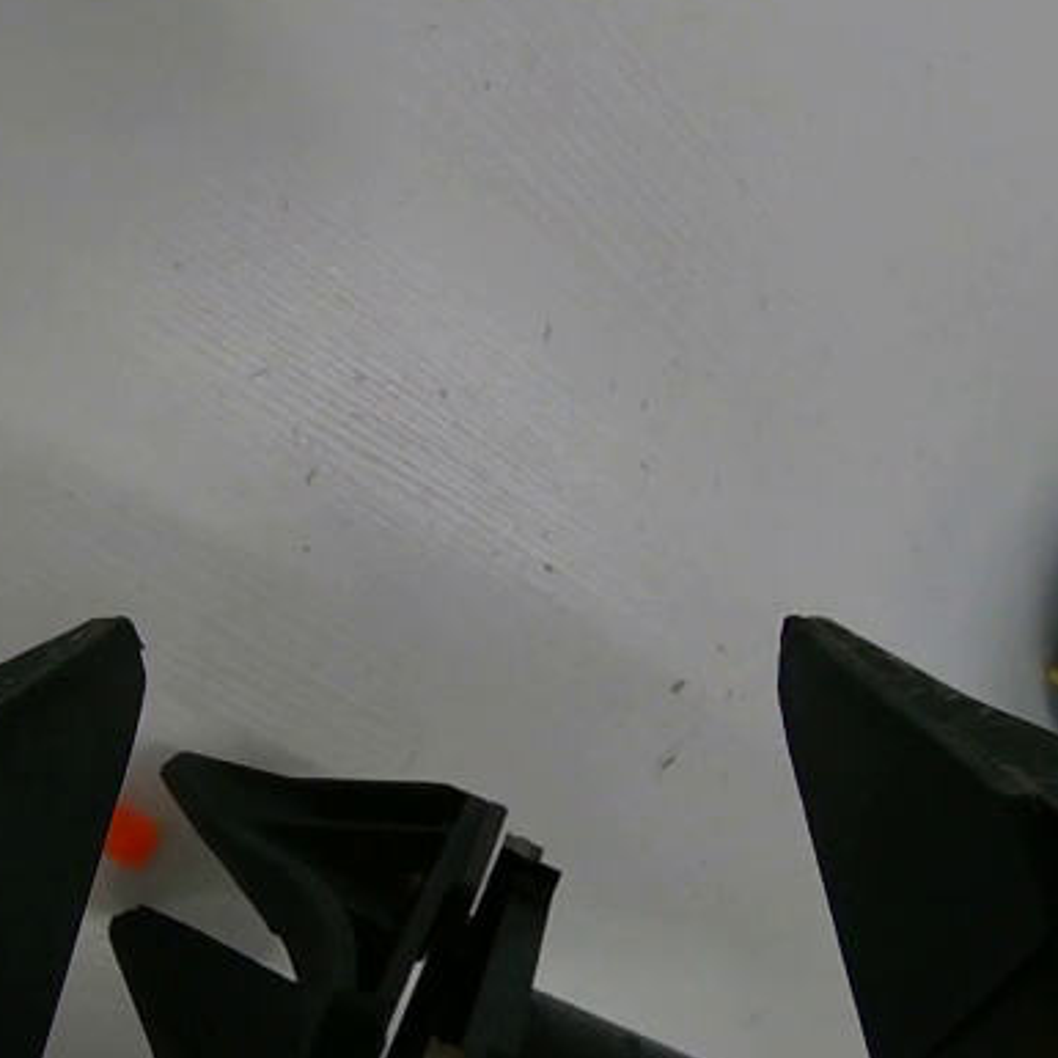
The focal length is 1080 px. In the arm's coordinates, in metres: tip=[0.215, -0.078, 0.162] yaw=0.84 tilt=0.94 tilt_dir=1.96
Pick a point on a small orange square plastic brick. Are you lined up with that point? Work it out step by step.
Small orange square plastic brick: at (136, 836)
Going straight down, the gripper lands at: (171, 546)
Offset right in the image: about -0.013 m
Offset up in the image: about -0.076 m
Image right, in the arm's axes = (cos(yaw), sin(yaw)) = (cos(0.84), sin(0.84)) = (0.667, 0.745)
Image up, in the arm's axes = (-sin(yaw), cos(yaw)) = (-0.745, 0.667)
Move = offset right * image right + offset up * image up = -0.013 * (0.667, 0.745) + (-0.076) * (-0.745, 0.667) = (0.048, -0.060) m
New position = tip + move = (0.215, -0.078) + (0.048, -0.060) = (0.263, -0.138) m
Length of the move = sqrt(0.048^2 + (-0.060)^2) = 0.077 m
Lined up (within 0.02 m)? 0.077 >= 0.02, so no
